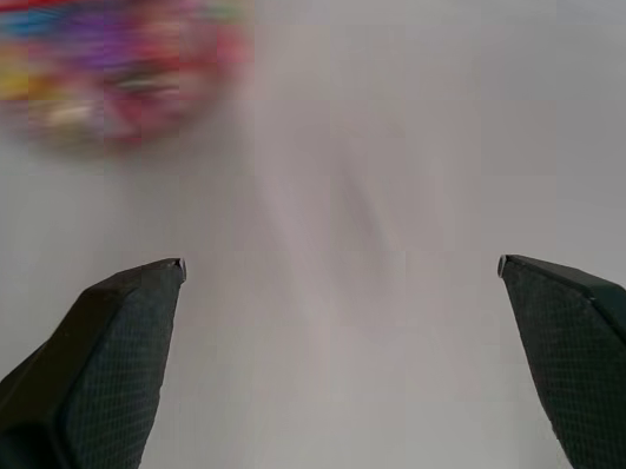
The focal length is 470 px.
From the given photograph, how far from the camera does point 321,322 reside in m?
0.178

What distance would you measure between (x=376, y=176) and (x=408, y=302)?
0.062 meters

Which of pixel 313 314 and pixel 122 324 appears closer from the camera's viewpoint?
pixel 122 324

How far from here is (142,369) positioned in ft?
0.259

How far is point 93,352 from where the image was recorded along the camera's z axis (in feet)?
0.211

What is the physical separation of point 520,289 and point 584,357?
25 millimetres

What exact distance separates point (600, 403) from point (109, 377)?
0.240 ft

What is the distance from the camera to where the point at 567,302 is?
0.250 feet

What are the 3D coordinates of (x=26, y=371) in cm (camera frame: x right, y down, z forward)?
(-3.8, 1.8, 6.2)

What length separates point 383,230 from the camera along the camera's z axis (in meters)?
0.197

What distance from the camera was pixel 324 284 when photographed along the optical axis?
0.613 feet

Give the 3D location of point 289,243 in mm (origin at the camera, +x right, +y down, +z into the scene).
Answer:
(-10, 4, 197)

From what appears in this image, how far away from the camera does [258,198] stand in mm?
207

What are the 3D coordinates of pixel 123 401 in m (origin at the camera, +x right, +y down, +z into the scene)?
(-0.029, 0.026, 0.071)

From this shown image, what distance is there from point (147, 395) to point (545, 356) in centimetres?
7.2

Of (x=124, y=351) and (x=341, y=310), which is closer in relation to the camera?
(x=124, y=351)

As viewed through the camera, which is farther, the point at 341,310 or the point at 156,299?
the point at 341,310

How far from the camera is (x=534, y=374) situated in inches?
3.50

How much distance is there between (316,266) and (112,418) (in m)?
0.128

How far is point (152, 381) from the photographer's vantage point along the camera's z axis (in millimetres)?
85

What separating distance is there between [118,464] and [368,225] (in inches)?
5.72
